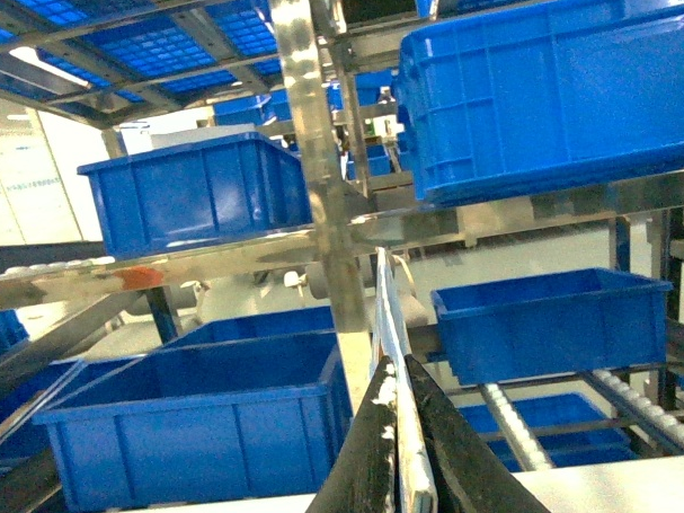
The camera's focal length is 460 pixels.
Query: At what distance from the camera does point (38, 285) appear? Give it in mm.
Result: 582 millimeters
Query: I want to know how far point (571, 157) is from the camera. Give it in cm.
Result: 45.2 centimeters
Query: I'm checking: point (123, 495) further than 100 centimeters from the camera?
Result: no
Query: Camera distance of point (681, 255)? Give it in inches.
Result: 43.4 inches
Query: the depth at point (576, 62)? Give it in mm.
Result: 444 millimeters
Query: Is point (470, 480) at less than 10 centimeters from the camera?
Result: yes
